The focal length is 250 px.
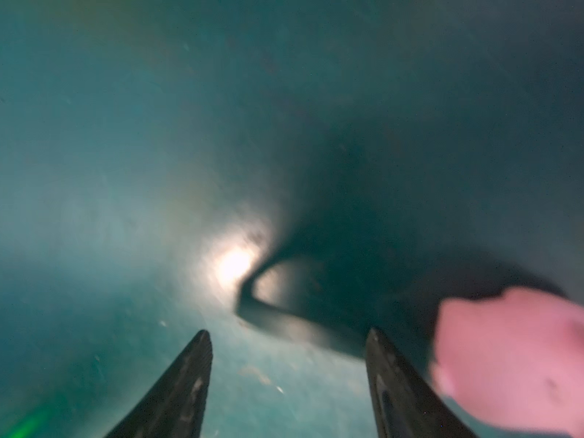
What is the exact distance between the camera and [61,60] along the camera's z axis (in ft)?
0.33

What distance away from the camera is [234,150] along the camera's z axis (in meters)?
0.09

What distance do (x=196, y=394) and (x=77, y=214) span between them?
9.8 cm

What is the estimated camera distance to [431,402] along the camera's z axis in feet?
0.21

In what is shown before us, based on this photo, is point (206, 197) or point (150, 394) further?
point (206, 197)

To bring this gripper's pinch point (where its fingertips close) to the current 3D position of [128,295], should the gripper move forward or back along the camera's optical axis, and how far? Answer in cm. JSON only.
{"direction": "forward", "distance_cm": 2.5}

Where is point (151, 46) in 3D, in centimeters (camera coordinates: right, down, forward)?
(-5.5, -6.3, 9.0)

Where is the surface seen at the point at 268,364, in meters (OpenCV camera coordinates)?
(-0.011, 0.061, 0.114)

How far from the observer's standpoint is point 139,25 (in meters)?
0.09

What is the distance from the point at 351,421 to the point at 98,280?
13.5 centimetres

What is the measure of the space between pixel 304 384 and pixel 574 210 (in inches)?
4.40

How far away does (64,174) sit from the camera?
0.371 feet

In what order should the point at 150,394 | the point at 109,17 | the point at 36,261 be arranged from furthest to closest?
the point at 36,261, the point at 109,17, the point at 150,394

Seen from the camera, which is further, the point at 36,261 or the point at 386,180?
the point at 36,261

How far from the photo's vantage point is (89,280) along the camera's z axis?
12.6 centimetres

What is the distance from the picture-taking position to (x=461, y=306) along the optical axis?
89 millimetres

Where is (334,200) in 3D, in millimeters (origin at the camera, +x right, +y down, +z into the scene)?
(15, -7, 90)

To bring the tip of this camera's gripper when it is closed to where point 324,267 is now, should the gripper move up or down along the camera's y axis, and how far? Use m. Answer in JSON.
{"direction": "up", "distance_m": 0.027}

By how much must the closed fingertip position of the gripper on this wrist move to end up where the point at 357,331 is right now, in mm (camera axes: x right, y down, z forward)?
(30, -3, 3)

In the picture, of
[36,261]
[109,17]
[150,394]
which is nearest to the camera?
[150,394]

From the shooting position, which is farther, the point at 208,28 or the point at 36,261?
the point at 36,261

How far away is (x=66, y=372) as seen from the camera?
147 mm

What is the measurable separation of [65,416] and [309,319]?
17.6cm

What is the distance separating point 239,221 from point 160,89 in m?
0.06

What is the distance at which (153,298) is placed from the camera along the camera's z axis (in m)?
0.12

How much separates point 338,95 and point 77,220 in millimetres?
133

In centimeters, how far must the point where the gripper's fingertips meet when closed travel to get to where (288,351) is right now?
1.6
